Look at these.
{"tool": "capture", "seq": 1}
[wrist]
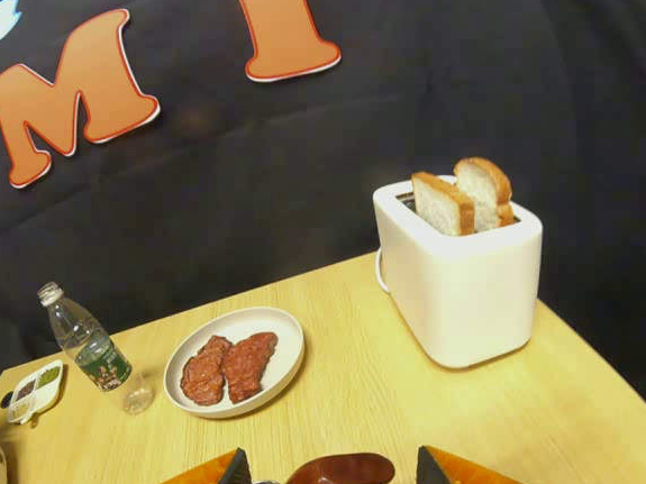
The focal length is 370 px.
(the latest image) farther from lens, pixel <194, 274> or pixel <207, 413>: pixel <194, 274>
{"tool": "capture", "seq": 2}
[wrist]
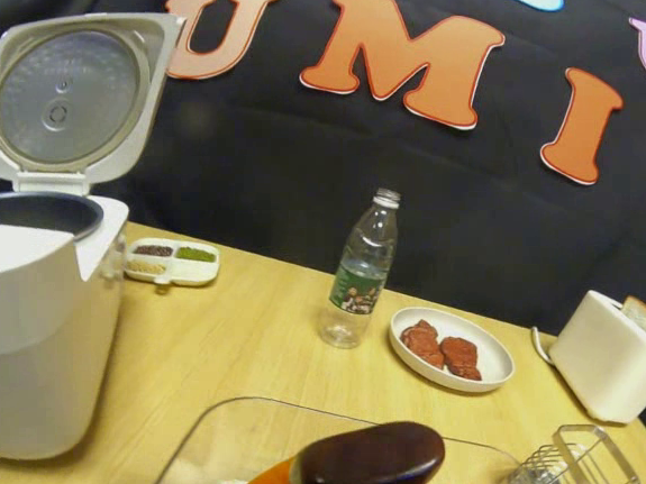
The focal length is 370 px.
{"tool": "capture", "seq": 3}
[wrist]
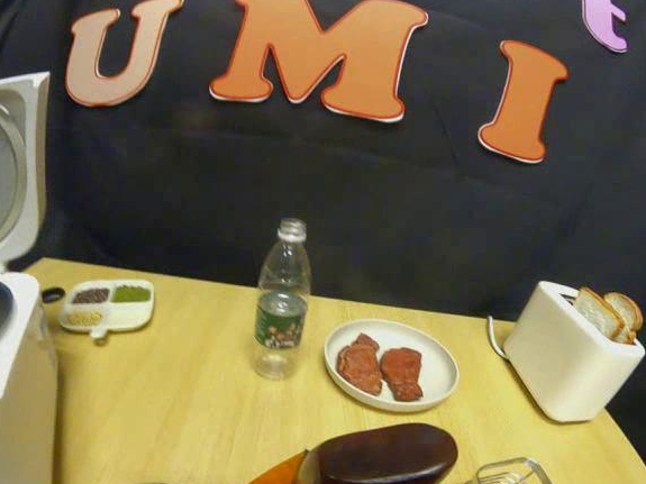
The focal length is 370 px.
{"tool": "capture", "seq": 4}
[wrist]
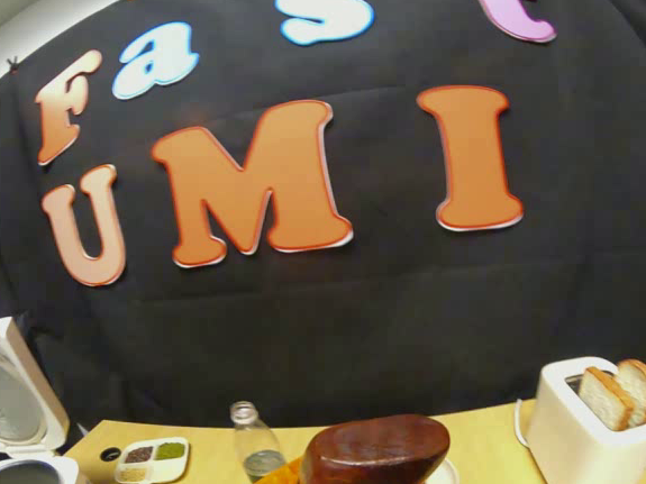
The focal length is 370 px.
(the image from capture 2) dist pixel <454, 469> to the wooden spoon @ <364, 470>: 302 millimeters
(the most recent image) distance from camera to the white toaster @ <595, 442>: 244 millimeters
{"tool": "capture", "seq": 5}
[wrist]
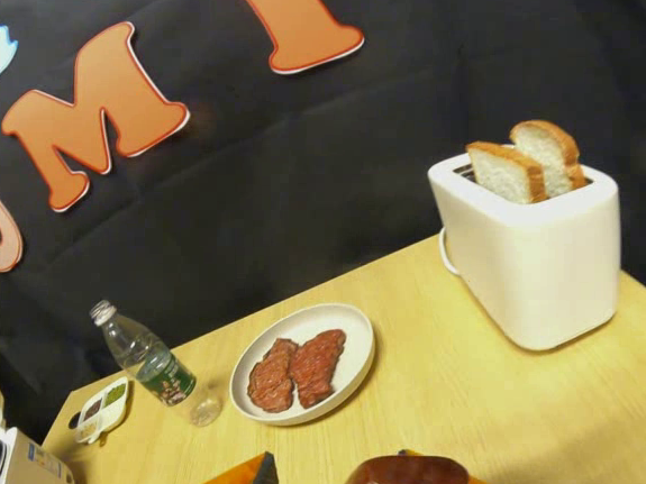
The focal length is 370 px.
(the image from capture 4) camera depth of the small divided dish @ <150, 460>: 524 millimeters
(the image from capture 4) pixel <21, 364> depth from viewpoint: 314 millimeters
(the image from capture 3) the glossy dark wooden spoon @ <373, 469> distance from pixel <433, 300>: 783 millimeters
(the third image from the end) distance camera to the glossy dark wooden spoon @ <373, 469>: 59 millimeters
